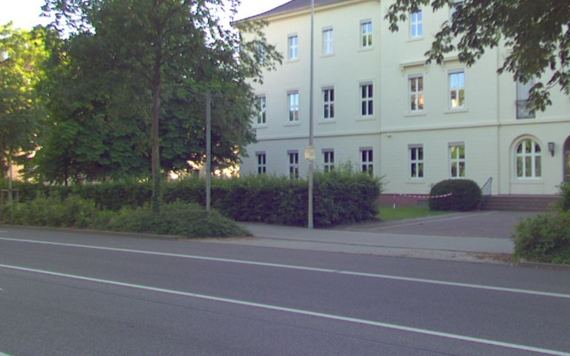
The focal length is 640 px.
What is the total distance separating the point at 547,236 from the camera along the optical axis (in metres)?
12.3

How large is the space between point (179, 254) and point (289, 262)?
2985mm

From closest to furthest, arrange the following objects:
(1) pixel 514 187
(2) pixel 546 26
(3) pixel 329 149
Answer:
1. (2) pixel 546 26
2. (1) pixel 514 187
3. (3) pixel 329 149

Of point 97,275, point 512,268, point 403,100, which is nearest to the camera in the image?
point 97,275

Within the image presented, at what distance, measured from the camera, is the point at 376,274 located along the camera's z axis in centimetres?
1060

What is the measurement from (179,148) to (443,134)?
49.0ft

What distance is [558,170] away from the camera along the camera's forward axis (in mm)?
32166

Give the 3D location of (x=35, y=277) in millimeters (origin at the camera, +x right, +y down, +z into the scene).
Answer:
(-3938, 1520, 10137)

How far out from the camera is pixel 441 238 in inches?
774

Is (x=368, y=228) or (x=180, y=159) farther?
(x=180, y=159)

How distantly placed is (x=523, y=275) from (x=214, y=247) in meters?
8.19

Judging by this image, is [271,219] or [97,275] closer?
[97,275]

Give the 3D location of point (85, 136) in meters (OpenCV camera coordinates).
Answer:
(-10.31, -2.09, 33.03)

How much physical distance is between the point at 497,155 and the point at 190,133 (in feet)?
54.0

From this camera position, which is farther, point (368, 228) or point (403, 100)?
point (403, 100)

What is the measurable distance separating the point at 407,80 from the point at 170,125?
14376 mm

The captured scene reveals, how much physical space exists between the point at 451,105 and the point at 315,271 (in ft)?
90.2

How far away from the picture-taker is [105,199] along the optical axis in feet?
99.1

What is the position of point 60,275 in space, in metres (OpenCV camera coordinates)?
(-3.57, 1.52, 10.24)

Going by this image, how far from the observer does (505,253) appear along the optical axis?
14814 mm

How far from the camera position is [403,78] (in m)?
38.0

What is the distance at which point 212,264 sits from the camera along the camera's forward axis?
39.8 feet

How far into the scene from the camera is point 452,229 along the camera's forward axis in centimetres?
2239
